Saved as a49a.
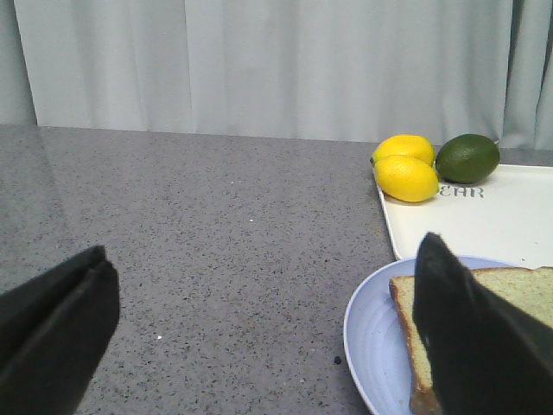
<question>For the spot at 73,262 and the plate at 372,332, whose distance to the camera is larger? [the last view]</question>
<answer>The plate at 372,332</answer>
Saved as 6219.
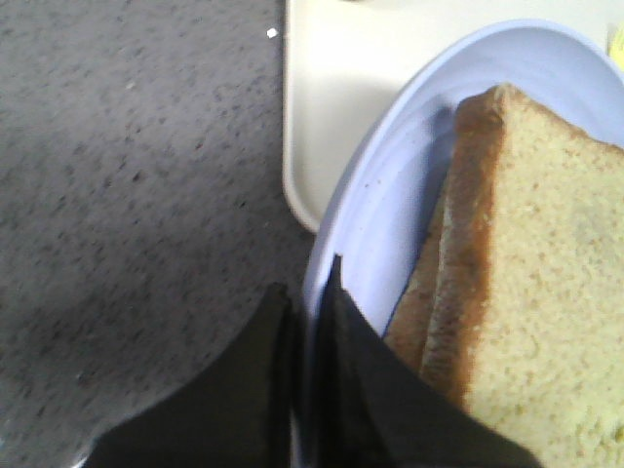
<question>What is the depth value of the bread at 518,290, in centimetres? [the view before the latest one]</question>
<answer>32.5 cm</answer>
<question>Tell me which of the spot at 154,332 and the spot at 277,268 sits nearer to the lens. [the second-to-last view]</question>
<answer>The spot at 154,332</answer>
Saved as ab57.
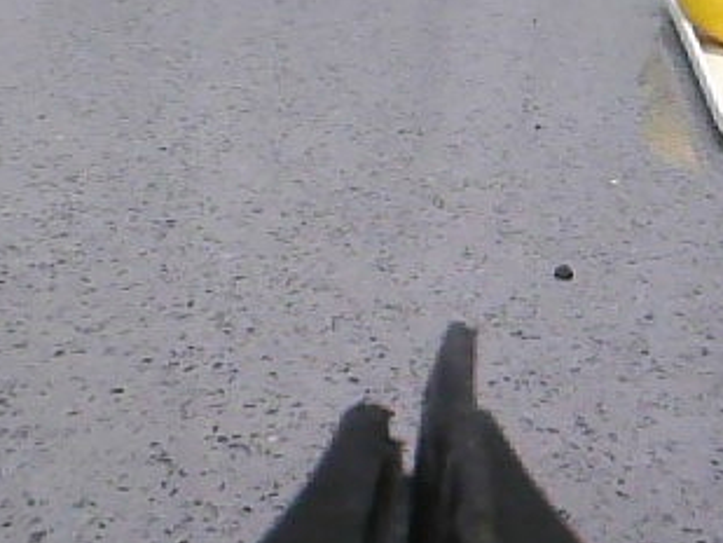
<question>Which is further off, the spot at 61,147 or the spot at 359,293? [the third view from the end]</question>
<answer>The spot at 61,147</answer>
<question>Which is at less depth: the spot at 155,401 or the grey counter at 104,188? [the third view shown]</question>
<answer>The spot at 155,401</answer>
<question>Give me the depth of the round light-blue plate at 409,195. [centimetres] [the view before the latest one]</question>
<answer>17.4 cm</answer>
